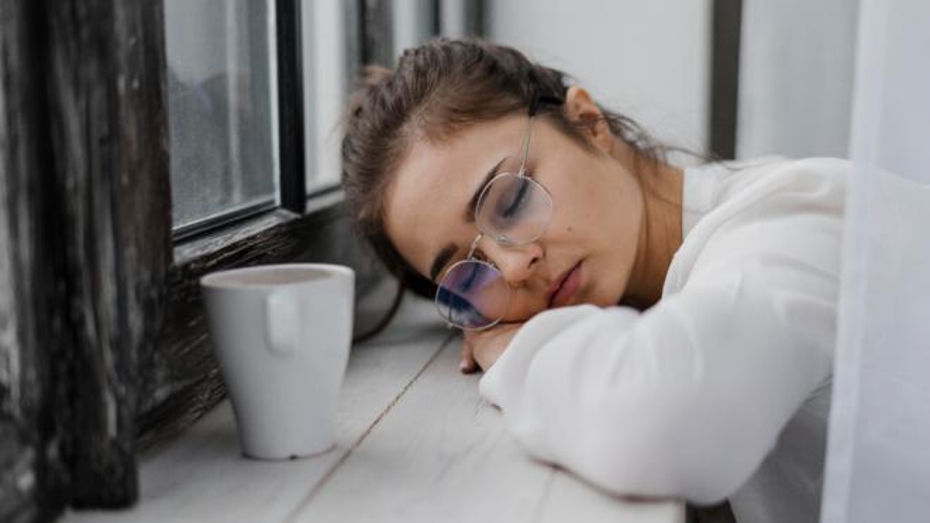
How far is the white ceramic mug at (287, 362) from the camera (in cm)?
66.8
